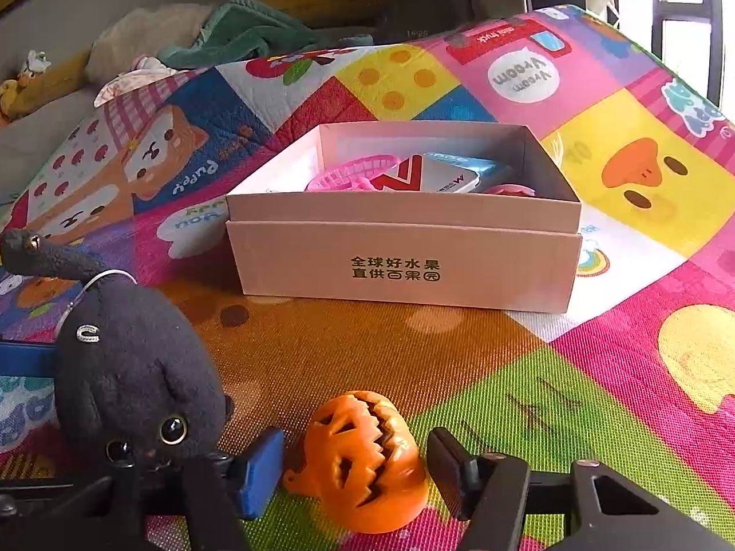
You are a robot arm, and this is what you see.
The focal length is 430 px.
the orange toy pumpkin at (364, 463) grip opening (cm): 5
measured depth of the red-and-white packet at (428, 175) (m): 0.28
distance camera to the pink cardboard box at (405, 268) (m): 0.23
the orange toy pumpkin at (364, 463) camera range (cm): 13
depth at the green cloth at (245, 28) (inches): 31
